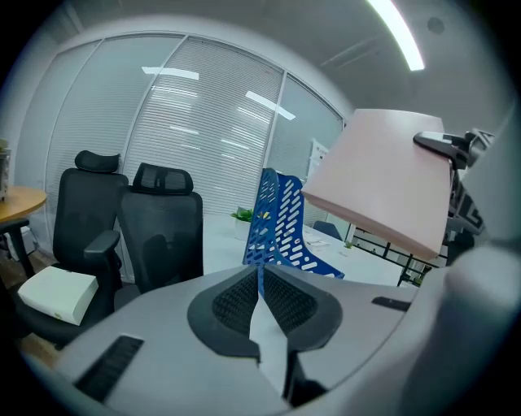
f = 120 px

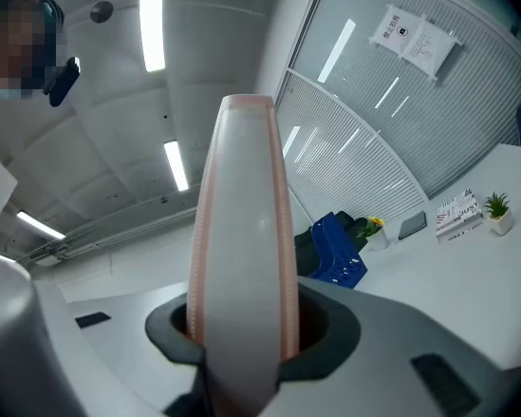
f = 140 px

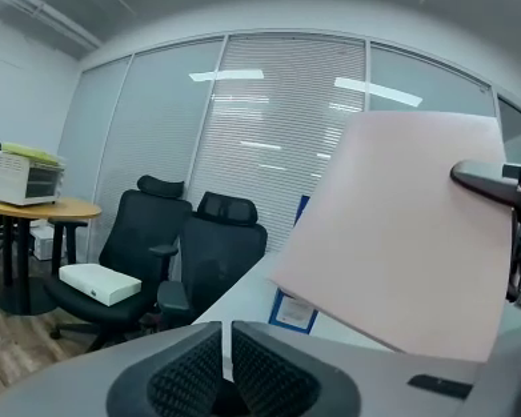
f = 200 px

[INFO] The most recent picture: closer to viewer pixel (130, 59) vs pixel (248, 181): pixel (248, 181)
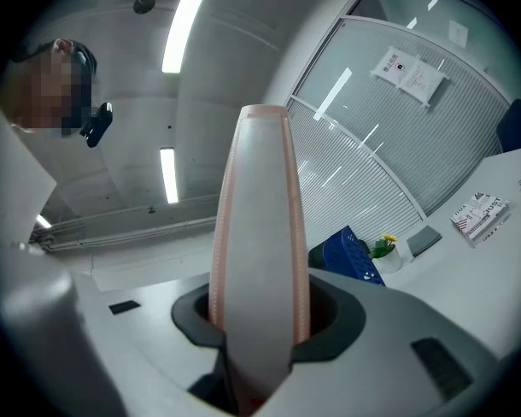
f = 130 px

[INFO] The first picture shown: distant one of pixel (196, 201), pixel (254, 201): pixel (254, 201)
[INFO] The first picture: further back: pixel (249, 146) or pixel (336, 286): pixel (249, 146)
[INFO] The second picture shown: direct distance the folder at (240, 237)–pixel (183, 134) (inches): 121
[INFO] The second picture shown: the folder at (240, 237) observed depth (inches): 3
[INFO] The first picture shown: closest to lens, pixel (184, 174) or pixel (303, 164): pixel (184, 174)
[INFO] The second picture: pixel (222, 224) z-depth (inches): 3
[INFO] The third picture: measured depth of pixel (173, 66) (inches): 59
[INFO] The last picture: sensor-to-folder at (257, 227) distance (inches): 3
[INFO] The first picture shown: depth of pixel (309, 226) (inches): 55
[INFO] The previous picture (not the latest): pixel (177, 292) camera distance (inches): 21
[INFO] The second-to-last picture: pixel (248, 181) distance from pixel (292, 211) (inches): 13
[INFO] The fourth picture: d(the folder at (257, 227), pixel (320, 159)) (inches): 47
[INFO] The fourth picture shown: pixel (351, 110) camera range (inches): 28
